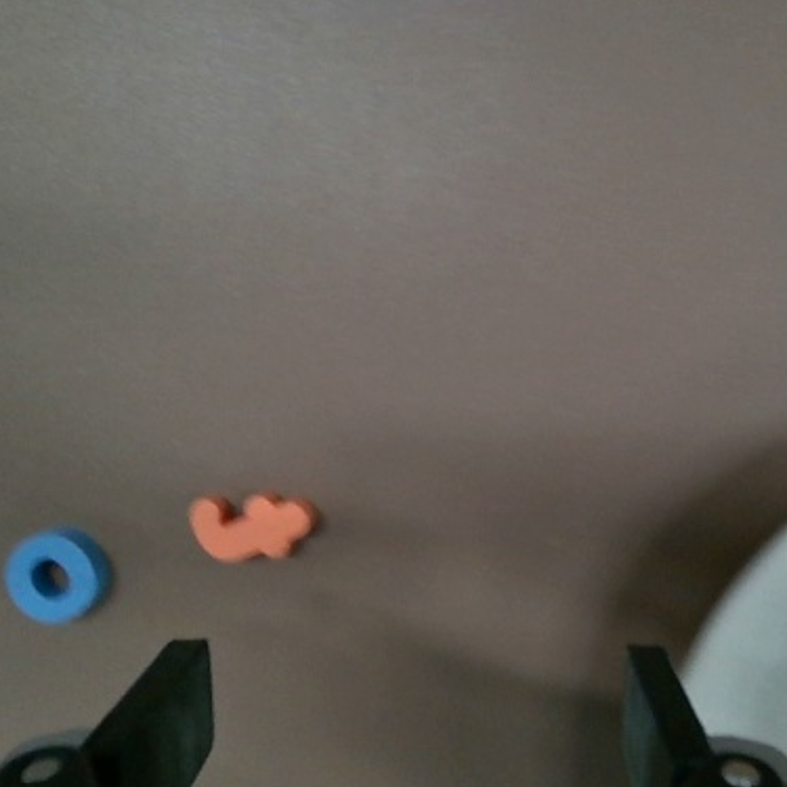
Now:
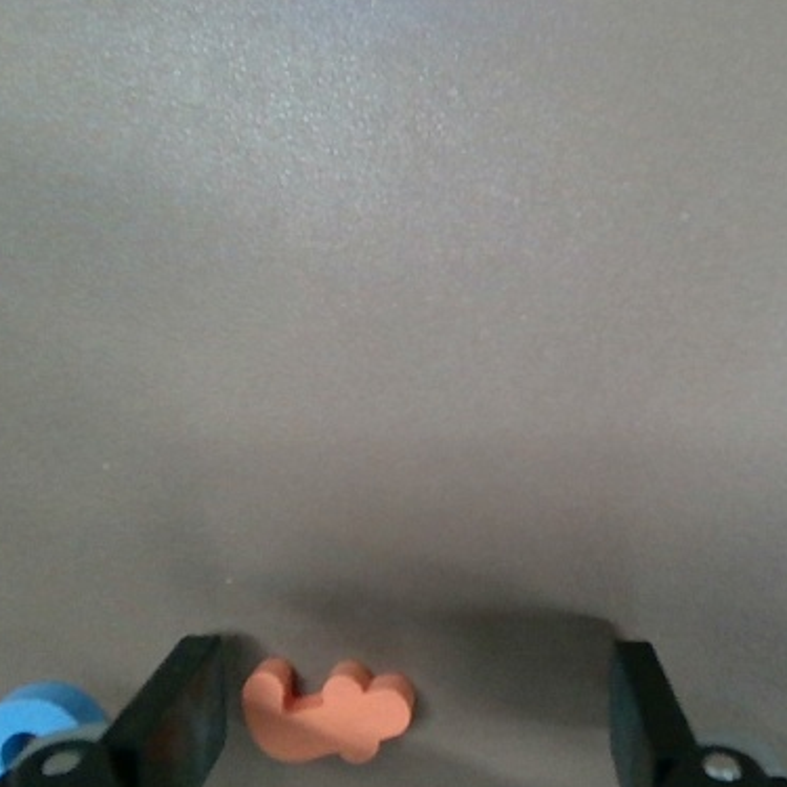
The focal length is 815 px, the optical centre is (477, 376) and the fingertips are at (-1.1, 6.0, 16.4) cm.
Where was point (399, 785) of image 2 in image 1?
[308, 571]
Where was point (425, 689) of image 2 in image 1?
[322, 504]
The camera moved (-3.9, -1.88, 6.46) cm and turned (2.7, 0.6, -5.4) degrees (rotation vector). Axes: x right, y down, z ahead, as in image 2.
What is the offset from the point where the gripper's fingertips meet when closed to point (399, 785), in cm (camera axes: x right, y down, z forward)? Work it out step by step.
Same point in image 1: (308, 571)
Lens distortion: small
With the camera's turn undone = (308, 571) rotated by (-2.7, -0.6, 5.4) degrees = (277, 595)
Shift in y = 595 − 785 = -190 px
Pixels from centre = 595 − 376 = 219 px
Depth = (focal length × move down − pixels from centre × move ahead) ÷ shift = (815 × (-1.88) − 219 × 6.46) ÷ (-190) = (-1532.2 − 1414.74) ÷ (-190) = -2946.94 ÷ (-190) = 15.5 cm
Right of the camera = (x − centre x) × depth ÷ focal length = (399 − 477) × 15.5 ÷ 815 = -1.5 cm
Down from the camera = (y − centre y) × depth ÷ focal length = (785 − 376) × 15.5 ÷ 815 = 7.8 cm
From the fingertips = (right, down, depth) − fingertips = (-1.5, 7.8, 15.5) − (-1.1, 6.0, 16.4) = (-0.4, 1.8, -0.9) cm
Between the fingers? maybe
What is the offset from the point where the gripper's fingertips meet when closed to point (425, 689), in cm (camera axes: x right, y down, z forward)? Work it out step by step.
Same point in image 1: (322, 504)
Lens distortion: small
With the camera's turn undone = (322, 504) rotated by (-2.7, -0.6, 5.4) degrees = (299, 528)
Shift in y = 528 − 689 = -161 px
Pixels from centre = 528 − 376 = 152 px
Depth = (focal length × move down − pixels from centre × move ahead) ÷ shift = (815 × (-1.88) − 152 × 6.46) ÷ (-161) = (-1532.2 − 981.92) ÷ (-161) = -2514.12 ÷ (-161) = 15.6 cm
Right of the camera = (x − centre x) × depth ÷ focal length = (425 − 477) × 15.6 ÷ 815 = -1.0 cm
Down from the camera = (y − centre y) × depth ÷ focal length = (689 − 376) × 15.6 ÷ 815 = 6.0 cm
From the fingertips = (right, down, depth) − fingertips = (-1.0, 6.0, 15.6) − (-1.1, 6.0, 16.4) = (0.1, 0.0, -0.8) cm
Between the fingers? yes
